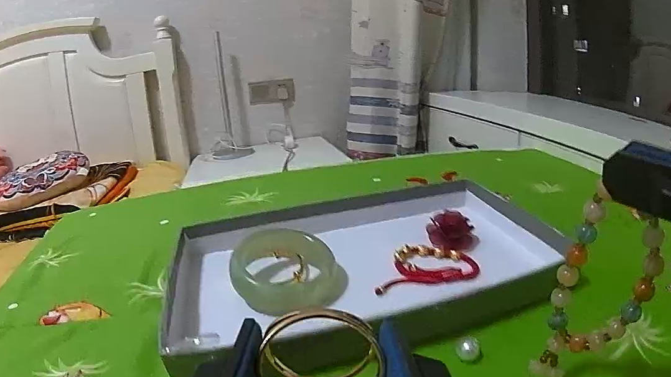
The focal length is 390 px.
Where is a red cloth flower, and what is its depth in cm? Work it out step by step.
Position in the image: (449, 231)
Edge pixels: (426, 230), (472, 230)
Size in the image = 472 − 426 = 46 px
Actual size ≈ 4.0 cm
Distance from the camera = focal length × actual size / size in the image = 390 × 4.0 / 46 = 33.9 cm
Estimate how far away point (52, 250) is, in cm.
38.2
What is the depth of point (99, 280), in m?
0.317
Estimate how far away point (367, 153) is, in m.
1.227
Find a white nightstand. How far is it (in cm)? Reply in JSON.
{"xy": [314, 152], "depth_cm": 129.0}
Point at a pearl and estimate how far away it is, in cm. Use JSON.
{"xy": [466, 349], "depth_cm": 20.5}
